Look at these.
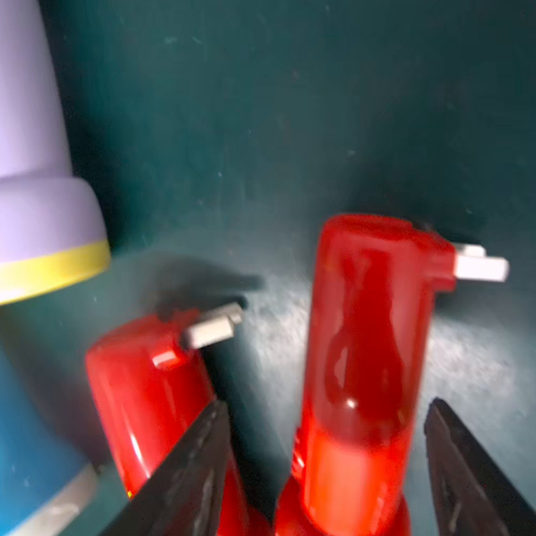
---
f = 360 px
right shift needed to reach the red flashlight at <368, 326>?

yes

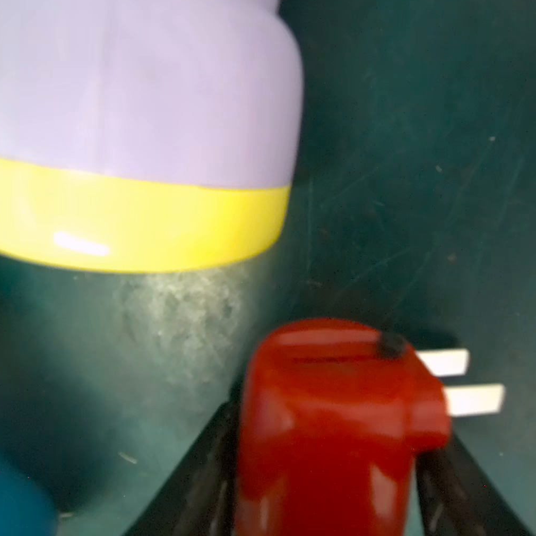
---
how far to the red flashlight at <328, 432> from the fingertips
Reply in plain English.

Something like 3.3 centimeters.

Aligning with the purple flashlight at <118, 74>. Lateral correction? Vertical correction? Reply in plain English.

Shift it 2.5 centimeters to the left and 8.3 centimeters up.

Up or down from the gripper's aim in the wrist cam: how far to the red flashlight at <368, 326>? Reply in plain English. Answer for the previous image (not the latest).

I'd say 2.3 centimeters up.

